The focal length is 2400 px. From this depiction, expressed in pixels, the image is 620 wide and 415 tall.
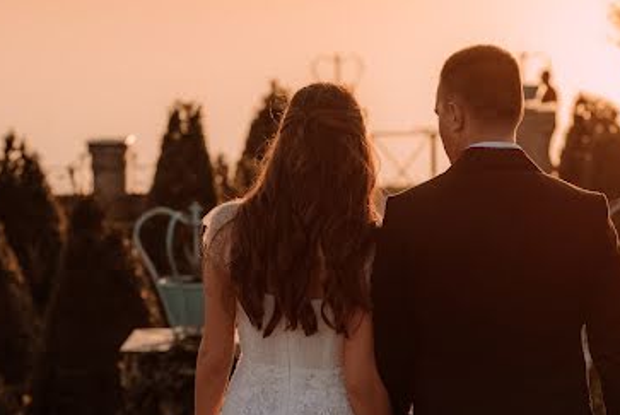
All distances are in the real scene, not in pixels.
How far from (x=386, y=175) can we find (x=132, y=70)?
133ft

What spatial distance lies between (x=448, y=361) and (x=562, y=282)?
1.16ft

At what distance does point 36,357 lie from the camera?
15700 millimetres

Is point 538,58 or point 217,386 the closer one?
point 217,386

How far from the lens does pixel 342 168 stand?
613cm

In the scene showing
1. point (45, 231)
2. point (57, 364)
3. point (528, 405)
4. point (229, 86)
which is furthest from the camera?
point (229, 86)

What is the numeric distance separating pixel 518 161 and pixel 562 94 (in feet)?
169

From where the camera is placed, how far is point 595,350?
613 centimetres

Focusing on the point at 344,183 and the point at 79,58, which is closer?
the point at 344,183

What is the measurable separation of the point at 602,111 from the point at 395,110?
31.2m

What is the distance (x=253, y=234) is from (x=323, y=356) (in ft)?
1.53

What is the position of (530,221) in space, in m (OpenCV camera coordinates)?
(0.56, 0.03, 6.08)

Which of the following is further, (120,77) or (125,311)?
(120,77)

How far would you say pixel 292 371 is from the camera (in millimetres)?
6576

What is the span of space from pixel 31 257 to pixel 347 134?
15235 mm

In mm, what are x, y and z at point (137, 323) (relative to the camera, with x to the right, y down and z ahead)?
(-1132, 763, 15803)

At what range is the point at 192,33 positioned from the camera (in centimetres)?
7778

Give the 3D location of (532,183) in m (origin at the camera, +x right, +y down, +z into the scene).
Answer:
(0.56, -0.06, 6.08)

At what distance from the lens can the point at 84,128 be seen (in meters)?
56.5

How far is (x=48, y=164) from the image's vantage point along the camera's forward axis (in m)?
51.0

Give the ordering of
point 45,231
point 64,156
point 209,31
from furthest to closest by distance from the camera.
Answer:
point 209,31 > point 64,156 > point 45,231

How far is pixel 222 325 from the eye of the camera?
6.47 meters

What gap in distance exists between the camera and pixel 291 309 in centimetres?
634
